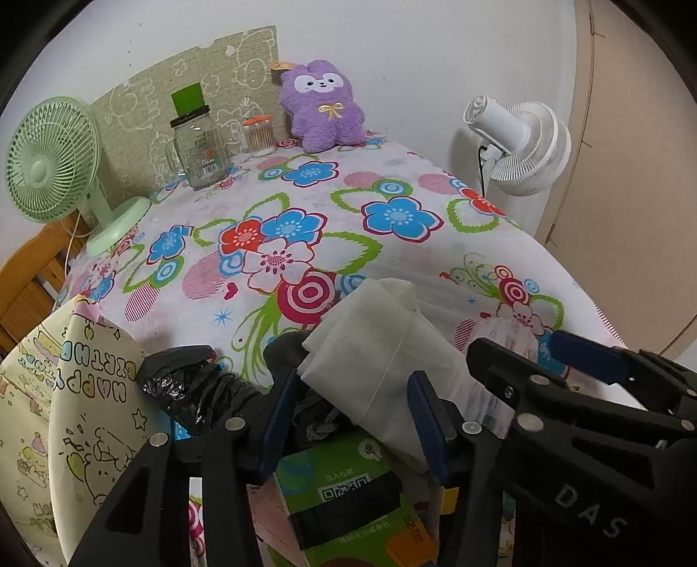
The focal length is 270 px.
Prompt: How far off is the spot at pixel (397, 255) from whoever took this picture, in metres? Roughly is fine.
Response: 0.22 m

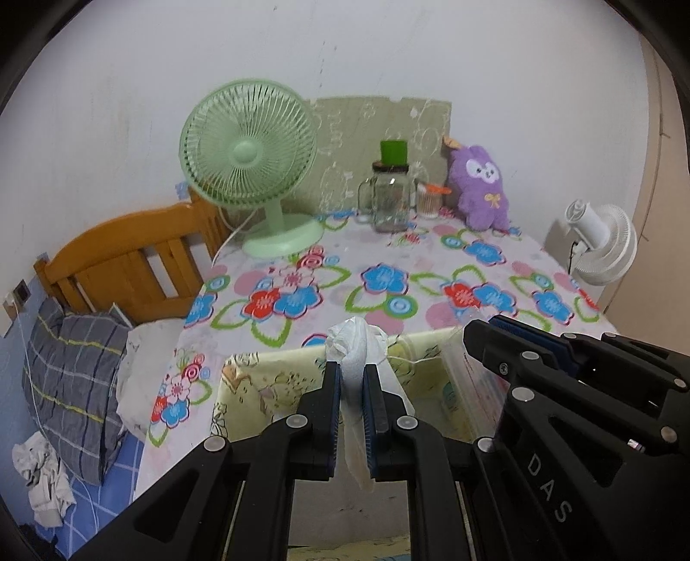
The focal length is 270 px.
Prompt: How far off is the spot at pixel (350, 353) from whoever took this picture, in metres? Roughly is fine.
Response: 0.12 m

